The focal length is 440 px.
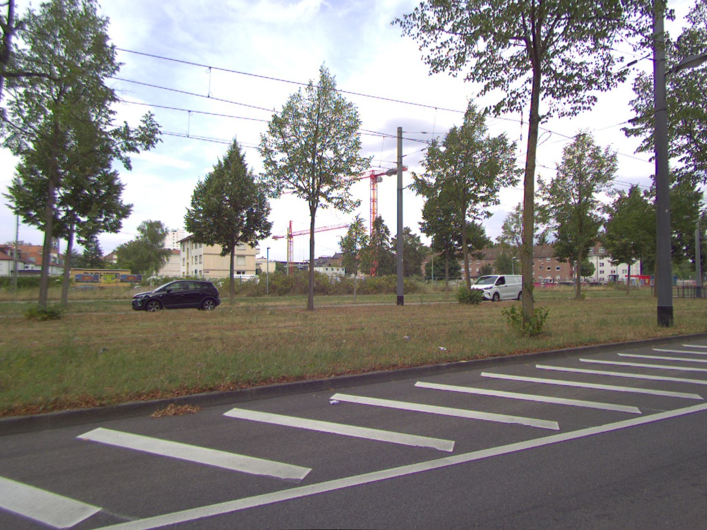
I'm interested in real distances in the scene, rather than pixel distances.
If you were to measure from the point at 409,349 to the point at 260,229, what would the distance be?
25042 mm

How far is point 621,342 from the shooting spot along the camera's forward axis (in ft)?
30.5

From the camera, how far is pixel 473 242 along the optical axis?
41323mm

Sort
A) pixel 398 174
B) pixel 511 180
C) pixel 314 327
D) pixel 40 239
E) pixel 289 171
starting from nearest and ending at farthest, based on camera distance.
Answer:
1. pixel 314 327
2. pixel 40 239
3. pixel 289 171
4. pixel 398 174
5. pixel 511 180

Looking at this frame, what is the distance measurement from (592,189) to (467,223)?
39.6 feet

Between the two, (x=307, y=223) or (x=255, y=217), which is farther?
(x=255, y=217)

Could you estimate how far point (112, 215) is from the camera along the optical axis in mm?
26190

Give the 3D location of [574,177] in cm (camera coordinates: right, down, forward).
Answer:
(1417, -540, 2871)

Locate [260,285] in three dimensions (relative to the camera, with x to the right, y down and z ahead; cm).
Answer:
(-895, 188, 4143)

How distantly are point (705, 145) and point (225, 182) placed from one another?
2313 centimetres

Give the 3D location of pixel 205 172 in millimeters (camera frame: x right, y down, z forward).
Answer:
(-10168, -6098, 29358)

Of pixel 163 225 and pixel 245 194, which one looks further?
pixel 163 225

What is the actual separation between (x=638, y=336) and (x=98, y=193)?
2705 cm

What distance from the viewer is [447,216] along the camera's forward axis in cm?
3862

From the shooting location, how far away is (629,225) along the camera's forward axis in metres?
33.7

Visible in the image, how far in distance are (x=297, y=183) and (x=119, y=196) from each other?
13.4 m

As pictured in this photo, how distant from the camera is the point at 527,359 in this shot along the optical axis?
24.8 ft

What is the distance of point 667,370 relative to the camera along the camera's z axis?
22.8 ft

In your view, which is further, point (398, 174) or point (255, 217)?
point (255, 217)

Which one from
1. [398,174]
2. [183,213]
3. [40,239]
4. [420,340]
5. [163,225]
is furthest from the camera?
[163,225]

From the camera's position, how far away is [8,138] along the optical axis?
49.5 ft

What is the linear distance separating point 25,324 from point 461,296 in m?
19.6

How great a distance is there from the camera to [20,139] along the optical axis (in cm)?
1498
